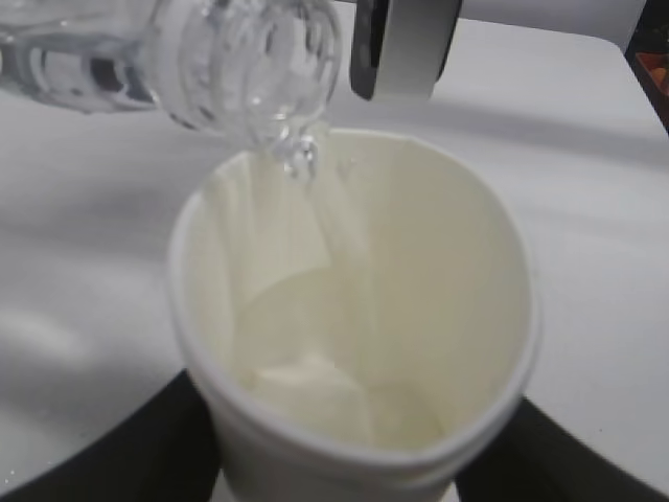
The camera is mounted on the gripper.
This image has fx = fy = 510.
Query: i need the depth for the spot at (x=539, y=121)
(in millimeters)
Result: 391 mm
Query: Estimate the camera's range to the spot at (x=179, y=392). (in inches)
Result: 3.7 in
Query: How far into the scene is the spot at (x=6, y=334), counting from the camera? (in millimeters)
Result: 206 mm
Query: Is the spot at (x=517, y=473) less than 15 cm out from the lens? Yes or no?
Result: yes
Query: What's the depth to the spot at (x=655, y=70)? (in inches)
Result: 64.0 in
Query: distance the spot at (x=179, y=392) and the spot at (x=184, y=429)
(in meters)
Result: 0.011 m
